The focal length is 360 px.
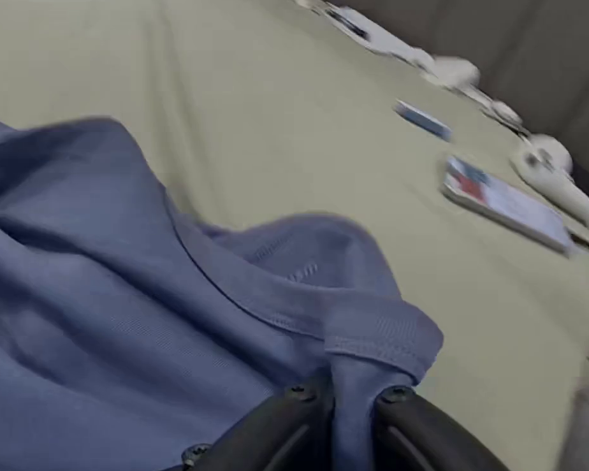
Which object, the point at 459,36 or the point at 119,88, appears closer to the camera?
the point at 119,88

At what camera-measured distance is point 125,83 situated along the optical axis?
233 mm

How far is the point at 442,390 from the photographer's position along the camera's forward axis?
14.8 cm

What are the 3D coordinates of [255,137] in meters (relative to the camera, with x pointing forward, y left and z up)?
(0.236, 0.027, 0.065)

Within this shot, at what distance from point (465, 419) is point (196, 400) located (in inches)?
4.61

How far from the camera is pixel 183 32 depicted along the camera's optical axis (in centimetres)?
33.2

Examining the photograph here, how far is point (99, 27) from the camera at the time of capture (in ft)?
0.946

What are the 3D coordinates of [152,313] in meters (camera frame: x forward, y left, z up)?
(0.118, 0.049, -0.027)

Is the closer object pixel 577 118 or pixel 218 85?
pixel 218 85

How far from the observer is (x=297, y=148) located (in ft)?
0.801

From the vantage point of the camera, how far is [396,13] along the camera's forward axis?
65.3 centimetres

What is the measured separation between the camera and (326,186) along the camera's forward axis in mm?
224

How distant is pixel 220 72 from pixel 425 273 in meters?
0.232

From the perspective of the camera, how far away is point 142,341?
0.109 m

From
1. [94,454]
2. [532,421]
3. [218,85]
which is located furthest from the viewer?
[218,85]

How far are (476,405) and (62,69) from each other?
0.341 m

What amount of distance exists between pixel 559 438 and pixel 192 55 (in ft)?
1.301

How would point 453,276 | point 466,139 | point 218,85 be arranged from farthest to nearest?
1. point 466,139
2. point 218,85
3. point 453,276

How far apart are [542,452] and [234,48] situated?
0.411 meters

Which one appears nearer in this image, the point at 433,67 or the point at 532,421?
the point at 532,421

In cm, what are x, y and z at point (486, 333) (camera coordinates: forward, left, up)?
(18.0, -10.7, -5.7)

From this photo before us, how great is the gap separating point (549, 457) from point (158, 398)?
0.599 feet

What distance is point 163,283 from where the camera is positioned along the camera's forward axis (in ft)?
0.396
